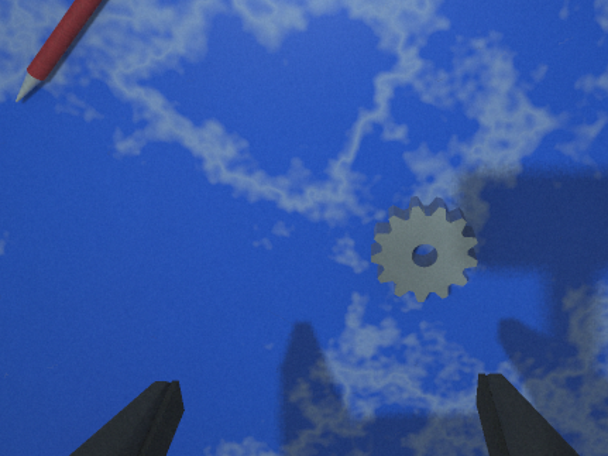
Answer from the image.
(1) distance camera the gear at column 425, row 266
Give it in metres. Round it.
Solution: About 0.24 metres.
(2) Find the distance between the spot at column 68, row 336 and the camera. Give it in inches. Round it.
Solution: About 11 inches.
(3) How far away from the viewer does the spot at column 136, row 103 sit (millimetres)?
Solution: About 235 millimetres.
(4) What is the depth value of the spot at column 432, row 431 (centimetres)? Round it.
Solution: About 29 centimetres.
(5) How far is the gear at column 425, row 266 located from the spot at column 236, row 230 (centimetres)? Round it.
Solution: About 9 centimetres.
